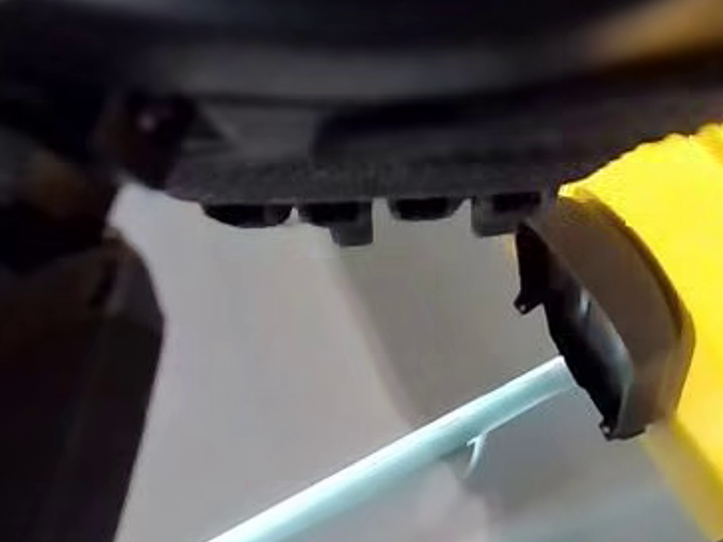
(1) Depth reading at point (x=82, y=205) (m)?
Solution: about 0.06 metres
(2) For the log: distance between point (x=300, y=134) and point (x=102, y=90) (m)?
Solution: about 0.02 metres
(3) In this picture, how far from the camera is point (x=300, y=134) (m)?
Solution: about 0.06 metres
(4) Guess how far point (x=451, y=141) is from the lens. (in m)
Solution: about 0.06 metres
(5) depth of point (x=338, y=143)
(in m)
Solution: about 0.06 metres
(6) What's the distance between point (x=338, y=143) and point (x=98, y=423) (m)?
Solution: about 0.04 metres
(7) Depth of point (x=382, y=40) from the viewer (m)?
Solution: about 0.05 metres
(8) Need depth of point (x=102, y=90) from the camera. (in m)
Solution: about 0.05 metres
